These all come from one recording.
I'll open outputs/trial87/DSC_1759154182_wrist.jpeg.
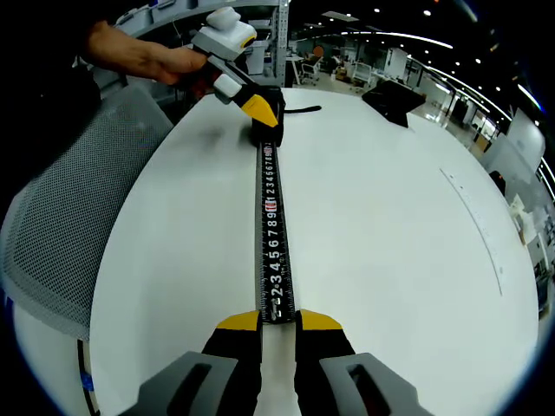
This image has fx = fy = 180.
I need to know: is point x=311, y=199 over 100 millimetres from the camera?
Yes.

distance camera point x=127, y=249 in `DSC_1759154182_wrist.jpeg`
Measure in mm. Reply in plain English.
The distance between the lens and point x=127, y=249 in `DSC_1759154182_wrist.jpeg` is 142 millimetres.

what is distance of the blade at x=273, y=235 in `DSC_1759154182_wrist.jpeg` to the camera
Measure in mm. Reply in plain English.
The distance from the camera to the blade at x=273, y=235 in `DSC_1759154182_wrist.jpeg` is 150 millimetres.

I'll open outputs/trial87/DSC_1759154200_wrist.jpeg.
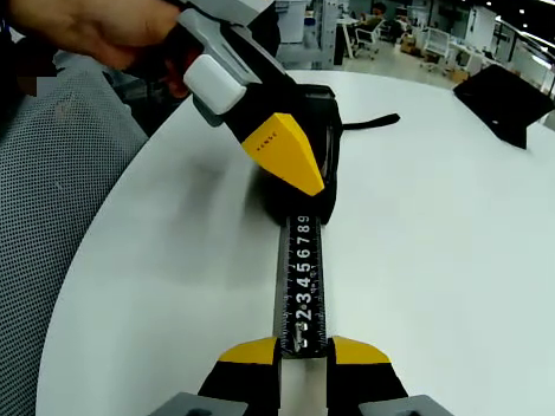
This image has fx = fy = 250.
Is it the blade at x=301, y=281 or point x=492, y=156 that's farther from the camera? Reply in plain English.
Between the blade at x=301, y=281 and point x=492, y=156, the object deeper in the scene is point x=492, y=156.

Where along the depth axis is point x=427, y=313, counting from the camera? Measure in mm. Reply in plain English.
Point x=427, y=313 has a depth from the camera of 127 millimetres.

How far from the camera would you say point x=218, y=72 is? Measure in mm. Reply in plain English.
From the lens, point x=218, y=72 is about 118 millimetres away.

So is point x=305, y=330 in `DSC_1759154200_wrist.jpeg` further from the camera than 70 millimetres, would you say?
Yes.

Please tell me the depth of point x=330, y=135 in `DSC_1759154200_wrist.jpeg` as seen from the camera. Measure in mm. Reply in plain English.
In camera coordinates, point x=330, y=135 in `DSC_1759154200_wrist.jpeg` has a depth of 147 millimetres.

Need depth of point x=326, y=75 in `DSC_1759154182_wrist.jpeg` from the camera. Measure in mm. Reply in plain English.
The z-distance from the camera to point x=326, y=75 in `DSC_1759154182_wrist.jpeg` is 3338 millimetres.

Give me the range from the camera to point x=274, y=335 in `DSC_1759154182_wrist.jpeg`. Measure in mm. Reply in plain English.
The distance between the lens and point x=274, y=335 in `DSC_1759154182_wrist.jpeg` is 112 millimetres.

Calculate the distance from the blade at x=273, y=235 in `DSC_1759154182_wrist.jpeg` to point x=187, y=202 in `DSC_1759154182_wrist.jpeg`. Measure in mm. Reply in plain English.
A string stretched from the blade at x=273, y=235 in `DSC_1759154182_wrist.jpeg` to point x=187, y=202 in `DSC_1759154182_wrist.jpeg` would measure 104 millimetres.

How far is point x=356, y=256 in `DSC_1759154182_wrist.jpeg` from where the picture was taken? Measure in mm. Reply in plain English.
From where the picture was taken, point x=356, y=256 in `DSC_1759154182_wrist.jpeg` is about 153 millimetres away.

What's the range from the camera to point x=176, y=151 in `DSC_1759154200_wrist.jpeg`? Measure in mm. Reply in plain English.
Relative to the camera, point x=176, y=151 in `DSC_1759154200_wrist.jpeg` sits at a depth of 263 millimetres.

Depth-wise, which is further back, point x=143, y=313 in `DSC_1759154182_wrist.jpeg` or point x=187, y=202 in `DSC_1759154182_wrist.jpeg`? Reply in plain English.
Seen from the camera, of point x=143, y=313 in `DSC_1759154182_wrist.jpeg` and point x=187, y=202 in `DSC_1759154182_wrist.jpeg` the further one is point x=187, y=202 in `DSC_1759154182_wrist.jpeg`.

